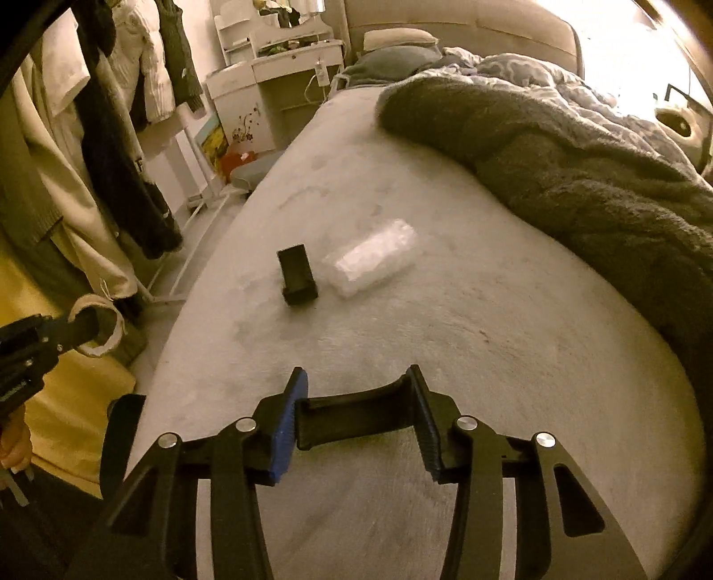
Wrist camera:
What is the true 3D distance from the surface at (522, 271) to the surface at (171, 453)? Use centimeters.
21.2 cm
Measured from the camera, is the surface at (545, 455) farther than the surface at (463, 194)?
no
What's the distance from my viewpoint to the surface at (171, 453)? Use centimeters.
5.7 cm
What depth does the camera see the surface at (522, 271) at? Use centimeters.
16.6 cm
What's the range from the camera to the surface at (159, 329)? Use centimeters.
76.5 cm
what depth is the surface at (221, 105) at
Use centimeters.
113.9 cm
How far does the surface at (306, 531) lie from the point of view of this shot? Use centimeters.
9.1 cm
